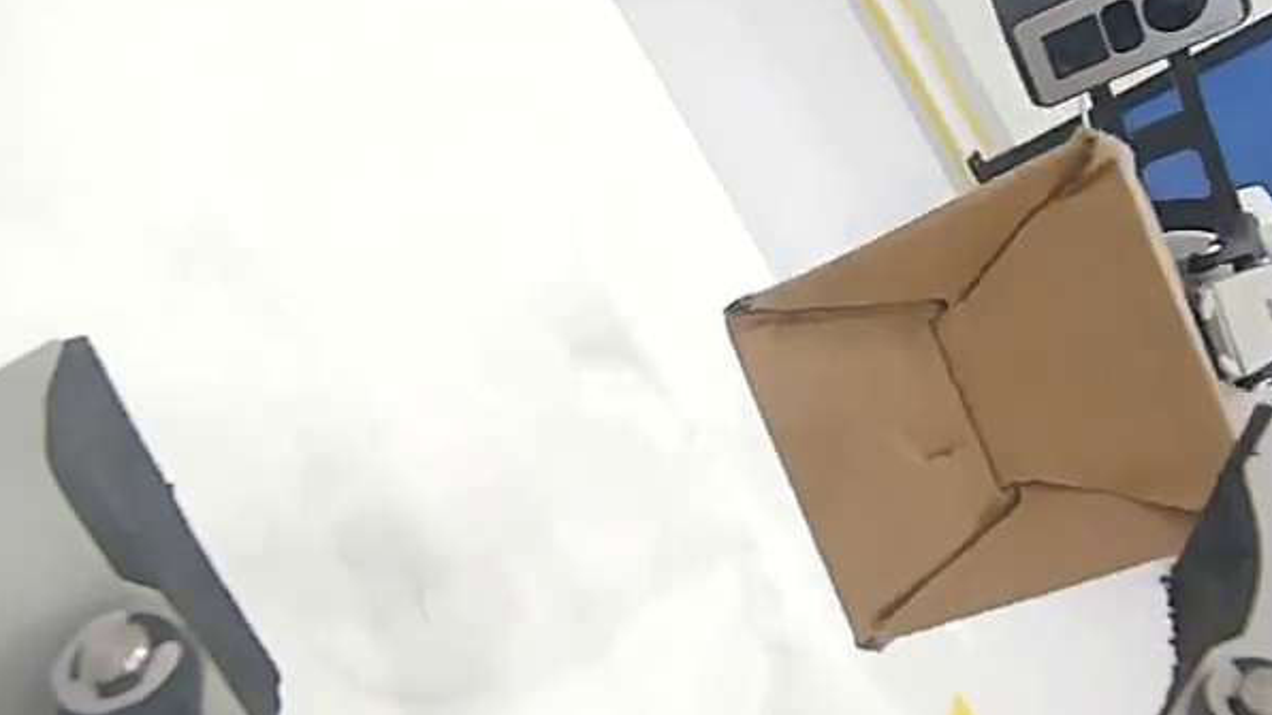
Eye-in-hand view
- the cardboard at (997, 408) - width: 8.4cm.
- the cardboard at (997, 408) distance to camera: 20.8cm.
